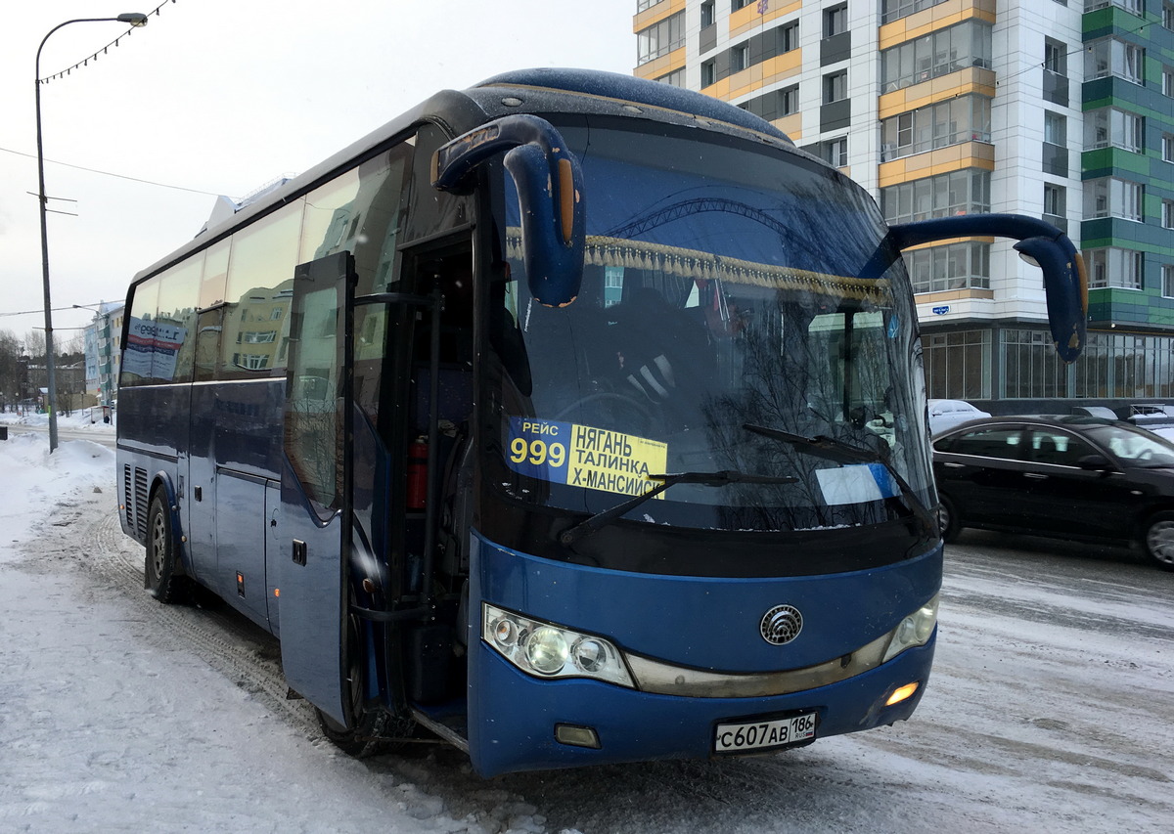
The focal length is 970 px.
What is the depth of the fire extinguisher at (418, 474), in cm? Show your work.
Opposite edges: (418, 437), (416, 511)
Actual size ≈ 32.3 cm
Apparent size = √((418 - 416)² + (511 - 437)²) = 74 px
Distance from the camera = focal length · actual size / apparent size = 970 · 32.3 / 74 = 423.4 cm
